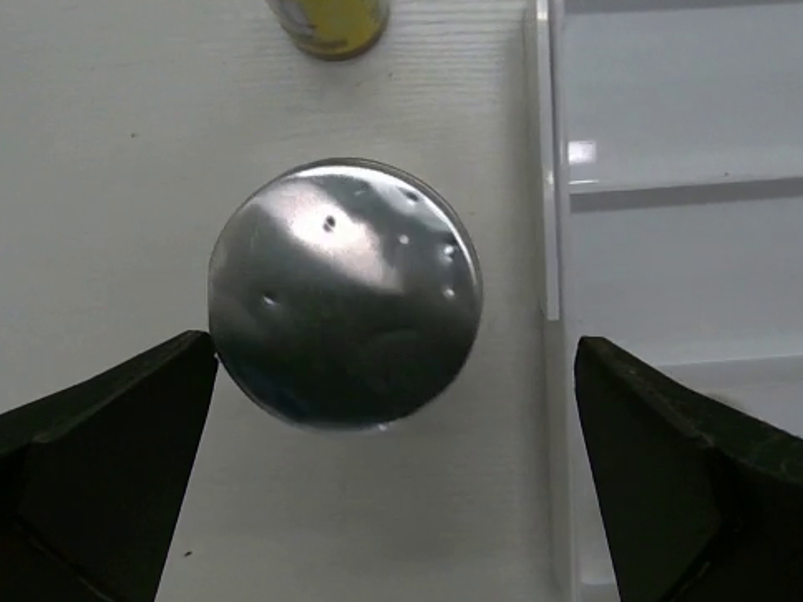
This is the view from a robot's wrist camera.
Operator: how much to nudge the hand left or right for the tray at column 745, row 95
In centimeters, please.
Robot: right 14.1
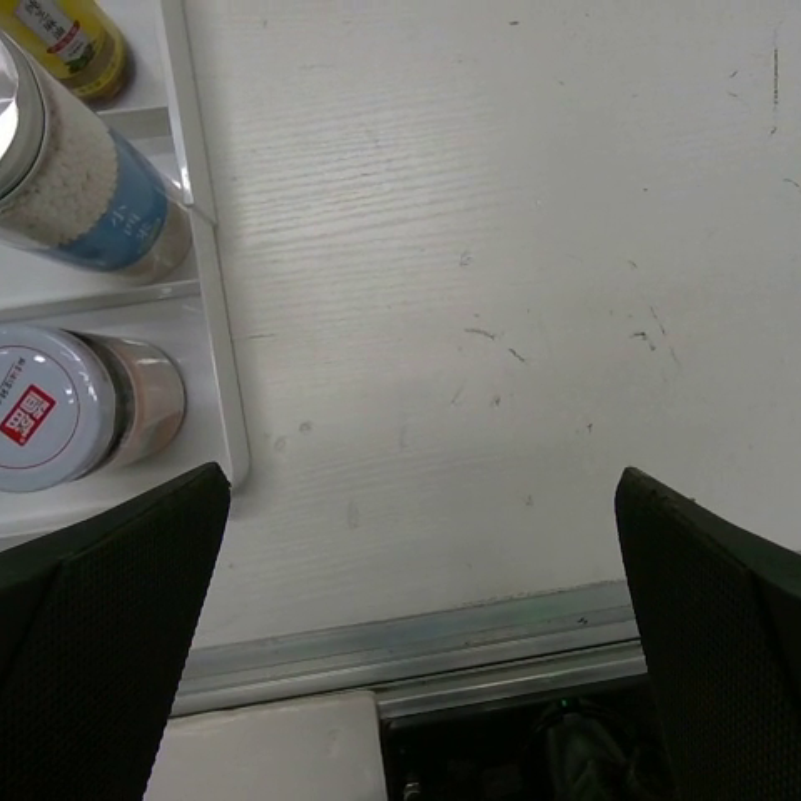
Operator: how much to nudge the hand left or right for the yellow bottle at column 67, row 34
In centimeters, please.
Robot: left 15.1
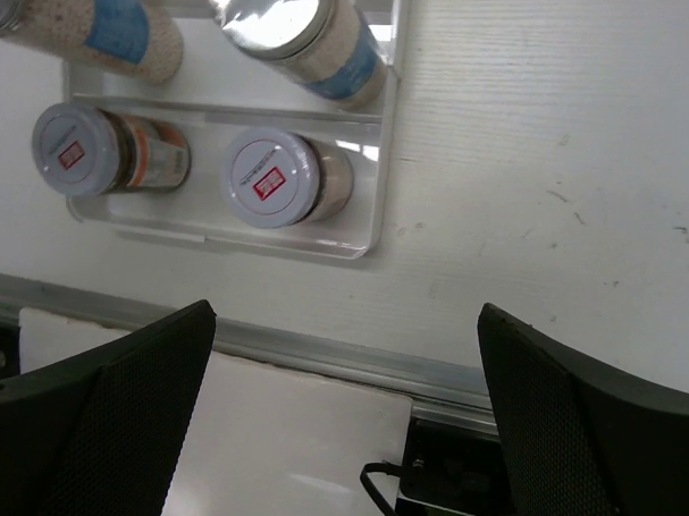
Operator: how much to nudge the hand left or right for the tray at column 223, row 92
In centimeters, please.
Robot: left 11.1
